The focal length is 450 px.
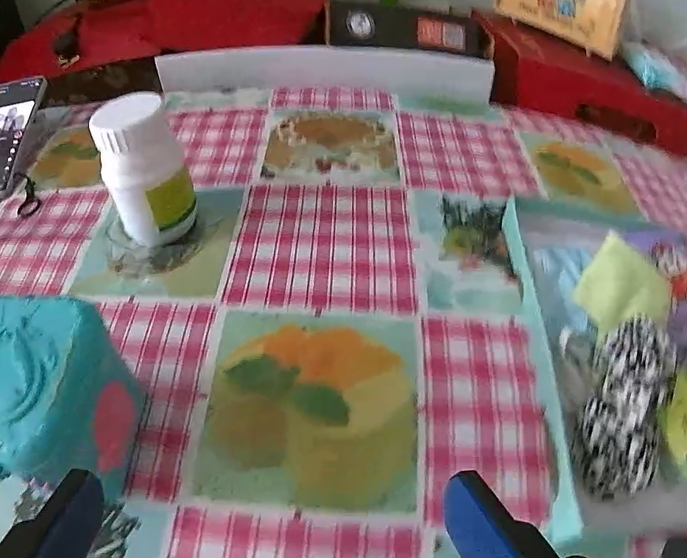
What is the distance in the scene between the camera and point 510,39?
0.555 m

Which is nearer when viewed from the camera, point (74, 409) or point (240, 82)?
point (74, 409)

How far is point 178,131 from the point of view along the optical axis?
41.4 centimetres

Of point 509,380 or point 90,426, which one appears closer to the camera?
point 90,426

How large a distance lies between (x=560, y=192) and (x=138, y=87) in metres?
0.622

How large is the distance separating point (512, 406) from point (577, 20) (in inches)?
24.75

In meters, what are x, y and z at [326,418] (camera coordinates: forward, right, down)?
(0.230, -0.008, 0.073)

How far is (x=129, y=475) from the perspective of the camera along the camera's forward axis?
0.202 meters

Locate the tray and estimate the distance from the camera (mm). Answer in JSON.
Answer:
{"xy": [530, 288], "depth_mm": 260}

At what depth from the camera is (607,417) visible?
195 mm

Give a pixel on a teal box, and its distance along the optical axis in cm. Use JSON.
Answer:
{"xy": [30, 389], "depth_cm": 14.0}

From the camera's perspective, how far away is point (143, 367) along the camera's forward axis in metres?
0.244

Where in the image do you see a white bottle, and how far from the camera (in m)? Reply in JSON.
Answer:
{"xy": [144, 176], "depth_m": 0.267}

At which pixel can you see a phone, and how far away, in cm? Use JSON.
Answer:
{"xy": [2, 136], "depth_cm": 37.5}

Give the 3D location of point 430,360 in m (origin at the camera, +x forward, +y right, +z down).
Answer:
(0.256, 0.051, 0.045)

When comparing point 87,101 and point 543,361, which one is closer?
point 543,361

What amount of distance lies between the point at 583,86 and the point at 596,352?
460 millimetres

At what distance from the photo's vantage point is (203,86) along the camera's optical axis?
51.7 centimetres

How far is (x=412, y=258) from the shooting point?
1.015ft

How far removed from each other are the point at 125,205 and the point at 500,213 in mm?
280

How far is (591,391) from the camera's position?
0.228 m
